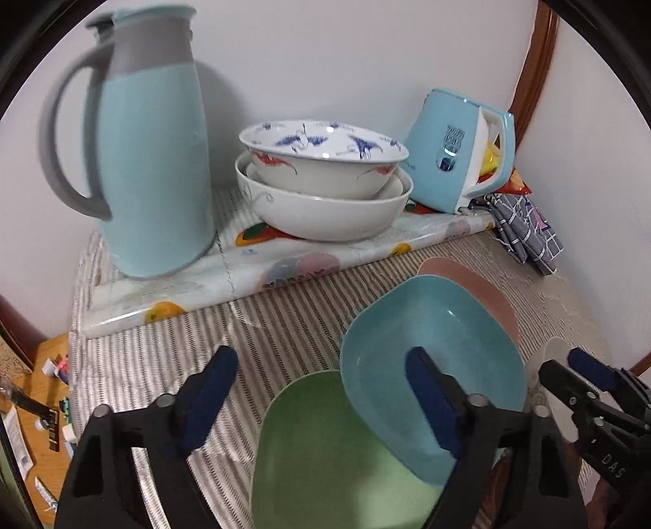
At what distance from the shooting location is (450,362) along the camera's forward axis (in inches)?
6.76

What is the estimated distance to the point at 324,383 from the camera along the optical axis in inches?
6.03

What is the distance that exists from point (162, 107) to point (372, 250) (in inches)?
9.08

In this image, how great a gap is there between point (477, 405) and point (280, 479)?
125 millimetres

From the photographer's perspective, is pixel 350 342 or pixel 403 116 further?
pixel 403 116

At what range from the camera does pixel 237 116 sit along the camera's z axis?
0.810 feet

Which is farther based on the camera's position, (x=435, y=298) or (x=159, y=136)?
(x=435, y=298)

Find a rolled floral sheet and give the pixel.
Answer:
(264, 268)

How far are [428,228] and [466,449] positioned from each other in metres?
0.289

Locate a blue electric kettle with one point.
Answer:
(459,150)

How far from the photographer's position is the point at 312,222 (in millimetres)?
208

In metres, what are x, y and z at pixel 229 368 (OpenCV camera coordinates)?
(-0.039, 0.036, 0.096)

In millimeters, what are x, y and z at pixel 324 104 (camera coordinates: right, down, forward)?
(4, -250, 286)

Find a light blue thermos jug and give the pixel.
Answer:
(150, 162)

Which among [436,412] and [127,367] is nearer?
[436,412]

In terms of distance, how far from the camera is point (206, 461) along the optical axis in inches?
4.92

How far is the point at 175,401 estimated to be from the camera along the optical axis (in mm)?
67

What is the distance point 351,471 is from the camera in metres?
0.132

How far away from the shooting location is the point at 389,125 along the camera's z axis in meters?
0.360

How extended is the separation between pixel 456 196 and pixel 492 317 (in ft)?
0.805
